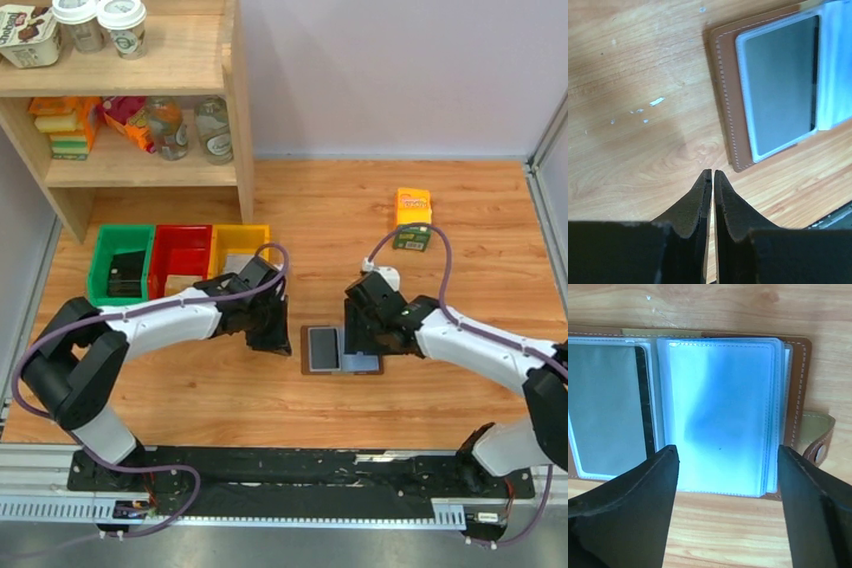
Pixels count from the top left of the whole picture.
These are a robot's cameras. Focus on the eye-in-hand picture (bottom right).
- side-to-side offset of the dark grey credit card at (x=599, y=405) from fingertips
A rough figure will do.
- Roughly 7 centimetres left.
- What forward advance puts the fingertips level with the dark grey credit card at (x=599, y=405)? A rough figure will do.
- Still 3 centimetres.
